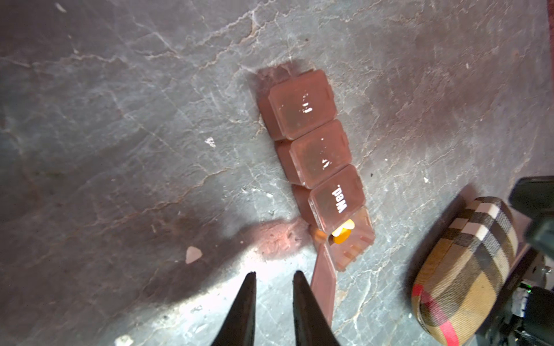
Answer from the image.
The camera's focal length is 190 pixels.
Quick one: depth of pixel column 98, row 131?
Maybe 9.0 centimetres.
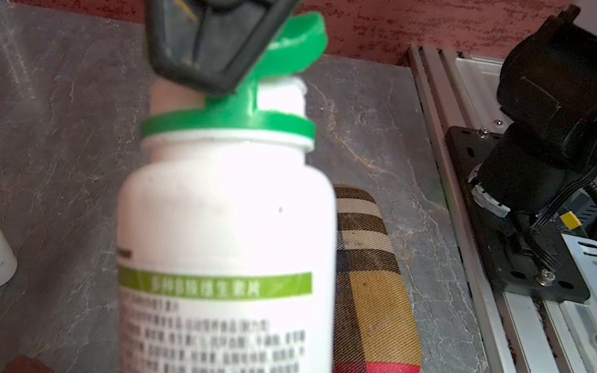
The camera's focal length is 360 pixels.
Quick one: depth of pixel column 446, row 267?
Maybe 33.2 centimetres.
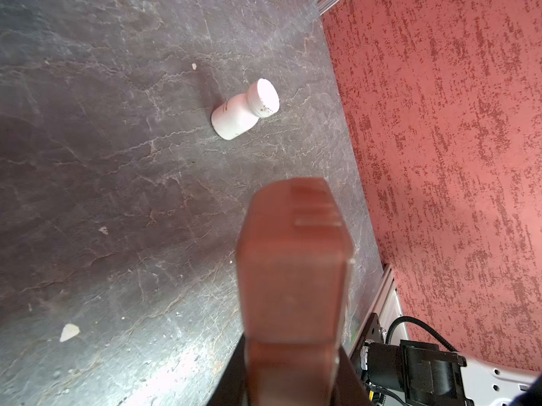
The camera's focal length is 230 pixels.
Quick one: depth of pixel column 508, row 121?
Maybe 45.0 centimetres.
